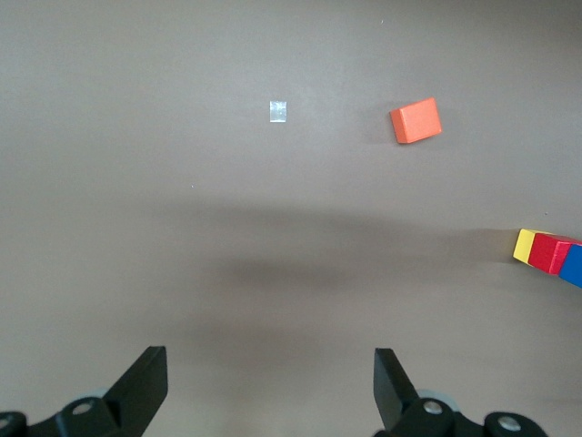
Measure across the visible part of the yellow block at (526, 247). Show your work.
Actual size ≈ 5.2 cm
Opposite edges: (520, 260), (535, 230)
Size in pixels = √((535 − 520)² + (260 − 230)²) = 34 px
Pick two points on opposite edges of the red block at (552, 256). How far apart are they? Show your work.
Actual size ≈ 5.5 cm
Opposite edges: (548, 273), (559, 236)
Size in pixels = √((559 − 548)² + (273 − 236)²) = 39 px
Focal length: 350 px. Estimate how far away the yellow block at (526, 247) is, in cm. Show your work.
Depth = focal length × actual size ÷ size in pixels = 350 × 5.2 ÷ 34 = 53.5 cm
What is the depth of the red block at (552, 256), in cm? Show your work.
Depth = focal length × actual size ÷ size in pixels = 350 × 5.5 ÷ 39 = 49.4 cm
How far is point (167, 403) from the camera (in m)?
0.623
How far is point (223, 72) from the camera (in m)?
0.503
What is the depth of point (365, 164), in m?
0.535
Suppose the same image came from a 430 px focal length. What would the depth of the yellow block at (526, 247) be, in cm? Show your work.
Depth = focal length × actual size ÷ size in pixels = 430 × 5.2 ÷ 34 = 65.8 cm
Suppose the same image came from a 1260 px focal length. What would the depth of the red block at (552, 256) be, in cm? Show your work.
Depth = focal length × actual size ÷ size in pixels = 1260 × 5.5 ÷ 39 = 177.7 cm
